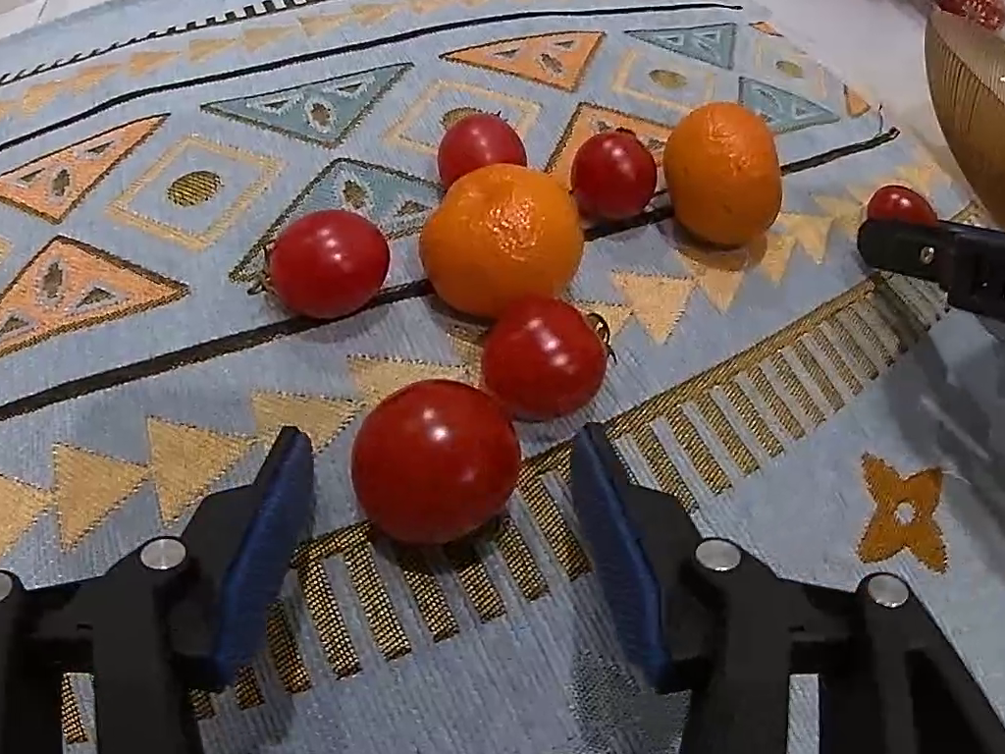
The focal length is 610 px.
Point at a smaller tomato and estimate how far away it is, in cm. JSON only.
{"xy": [543, 355], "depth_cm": 13.1}
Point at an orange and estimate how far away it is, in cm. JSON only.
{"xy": [501, 238], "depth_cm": 14.3}
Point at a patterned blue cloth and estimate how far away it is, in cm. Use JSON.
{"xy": [67, 368], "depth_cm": 14.2}
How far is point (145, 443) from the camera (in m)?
0.131
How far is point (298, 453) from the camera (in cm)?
10.9
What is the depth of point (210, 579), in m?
0.072
